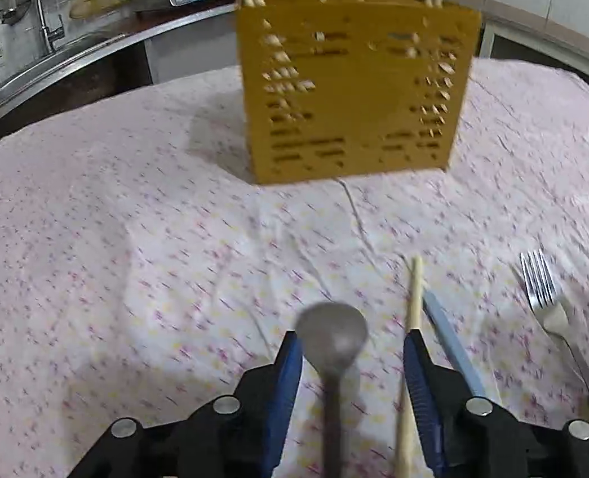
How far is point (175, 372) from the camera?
0.163 metres

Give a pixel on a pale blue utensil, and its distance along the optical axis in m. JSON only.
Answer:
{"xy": [450, 342], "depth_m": 0.160}

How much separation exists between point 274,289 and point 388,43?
162 millimetres

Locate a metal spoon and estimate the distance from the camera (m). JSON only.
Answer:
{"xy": [333, 342], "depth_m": 0.168}

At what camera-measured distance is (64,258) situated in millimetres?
220

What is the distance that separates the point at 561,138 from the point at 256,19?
345 millimetres

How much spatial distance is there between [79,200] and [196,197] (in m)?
0.120

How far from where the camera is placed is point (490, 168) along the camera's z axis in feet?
0.846

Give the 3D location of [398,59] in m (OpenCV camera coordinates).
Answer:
(0.061, -0.115, 0.192)

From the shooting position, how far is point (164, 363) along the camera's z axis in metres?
0.166

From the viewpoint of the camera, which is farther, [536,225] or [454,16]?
[536,225]

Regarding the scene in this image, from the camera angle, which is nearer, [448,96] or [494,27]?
[448,96]

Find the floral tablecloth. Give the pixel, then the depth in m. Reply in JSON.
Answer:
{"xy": [70, 291], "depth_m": 0.199}

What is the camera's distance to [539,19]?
0.970 metres

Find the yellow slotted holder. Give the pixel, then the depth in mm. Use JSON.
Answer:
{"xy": [357, 88], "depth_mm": 207}

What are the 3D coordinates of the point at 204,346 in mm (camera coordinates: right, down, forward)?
(-48, 55, 172)

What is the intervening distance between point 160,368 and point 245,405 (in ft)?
0.343

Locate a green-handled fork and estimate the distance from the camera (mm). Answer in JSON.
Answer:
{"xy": [549, 302], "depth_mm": 169}

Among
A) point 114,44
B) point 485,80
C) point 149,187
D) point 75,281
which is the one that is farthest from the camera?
point 114,44

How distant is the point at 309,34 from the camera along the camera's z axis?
177 millimetres

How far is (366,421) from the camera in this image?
0.140 meters

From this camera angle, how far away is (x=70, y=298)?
0.196m
